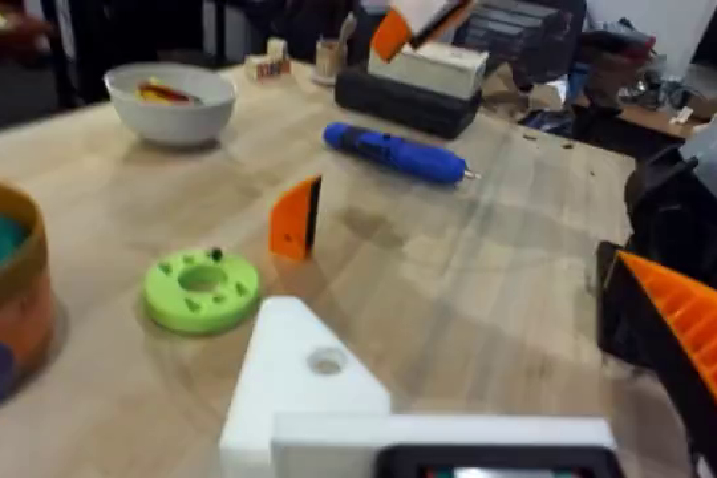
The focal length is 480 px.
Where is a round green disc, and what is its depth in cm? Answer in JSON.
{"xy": [199, 290], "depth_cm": 40.1}
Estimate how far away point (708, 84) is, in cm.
199.2
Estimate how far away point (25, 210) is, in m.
0.315
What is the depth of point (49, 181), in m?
0.503
